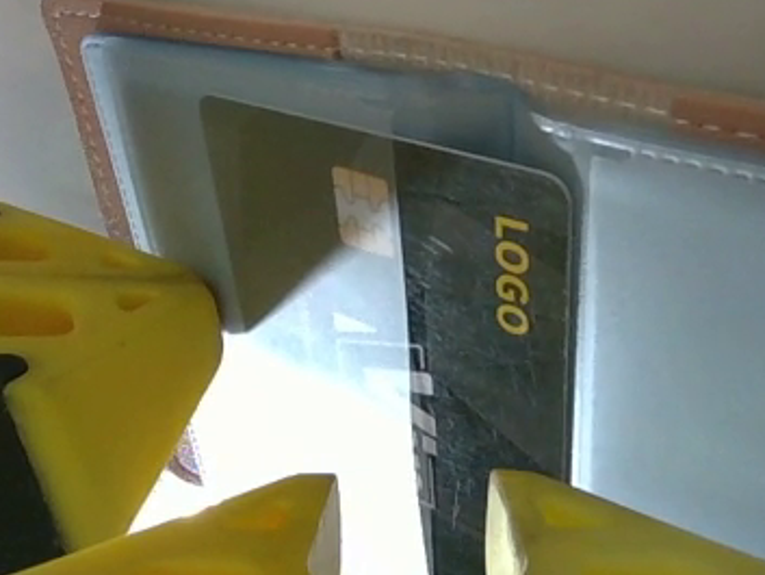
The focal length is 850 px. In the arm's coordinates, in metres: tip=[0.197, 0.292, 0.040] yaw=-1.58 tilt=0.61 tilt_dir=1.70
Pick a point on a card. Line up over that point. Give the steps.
Card: at (473, 298)
Going straight down, the gripper lands at: (523, 389)
Gap right in the image ≈ -0.008 m
Gap up in the image ≈ 0.011 m
Image right, in the arm's axes = (cos(yaw), sin(yaw)) = (cos(-1.58), sin(-1.58)) = (-0.009, -1.000)
Image up, in the arm's axes = (-sin(yaw), cos(yaw)) = (1.000, -0.009)
Move = gap right * image right + gap up * image up = -0.008 * (-0.009, -1.000) + 0.011 * (1.000, -0.009) = (0.011, 0.008) m
New position = tip + move = (0.197, 0.292) + (0.011, 0.008) = (0.208, 0.300) m
Length of the move = sqrt(0.011^2 + 0.008^2) = 0.014 m
Lined up before moving (within 0.02 m)? 0.014 < 0.02, so yes
